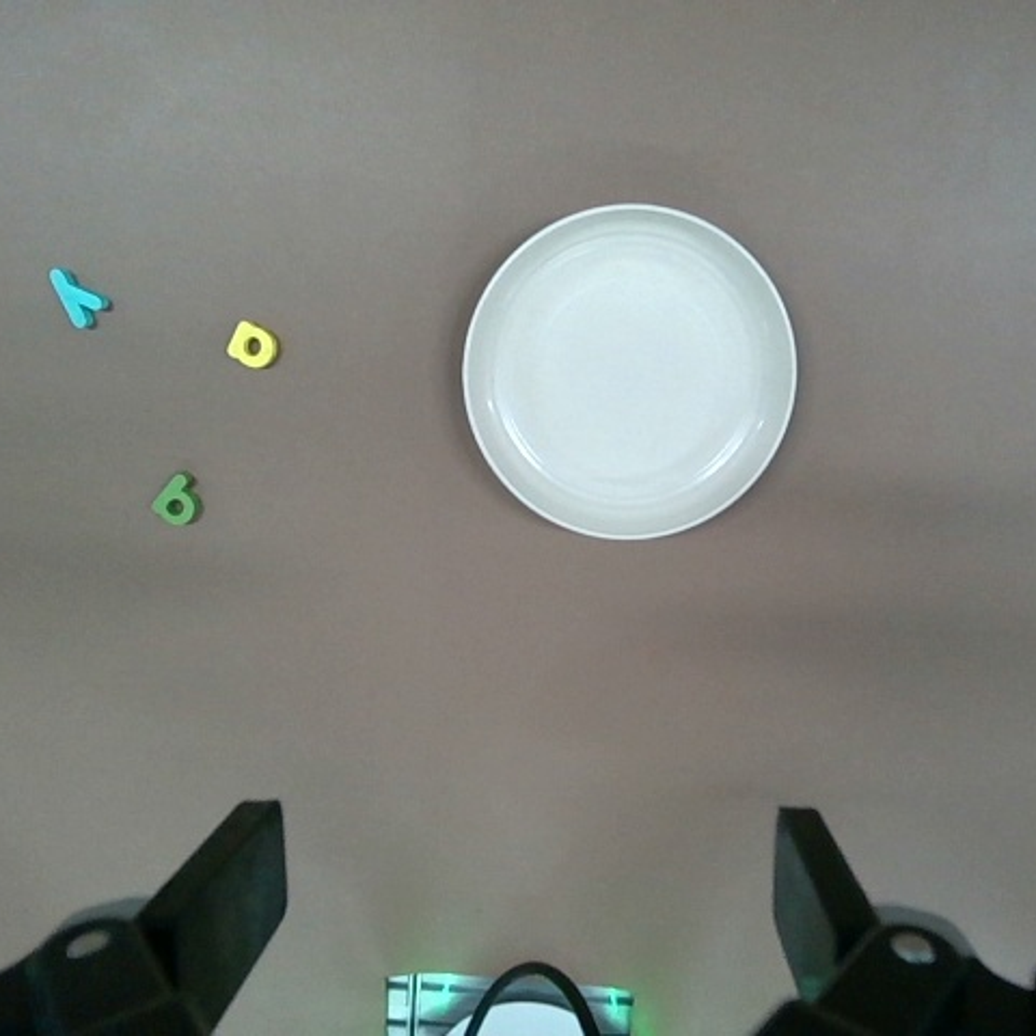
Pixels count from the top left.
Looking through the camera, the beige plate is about 515 millimeters away.
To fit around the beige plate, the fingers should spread 199 millimeters.
